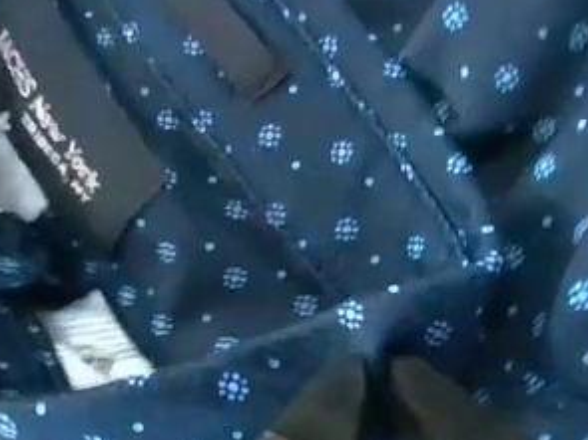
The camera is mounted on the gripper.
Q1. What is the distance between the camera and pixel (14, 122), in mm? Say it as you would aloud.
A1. one hundred seventy-six millimetres

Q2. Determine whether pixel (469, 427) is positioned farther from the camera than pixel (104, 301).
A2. no

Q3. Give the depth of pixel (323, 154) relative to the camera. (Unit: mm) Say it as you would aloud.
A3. one hundred forty-three millimetres

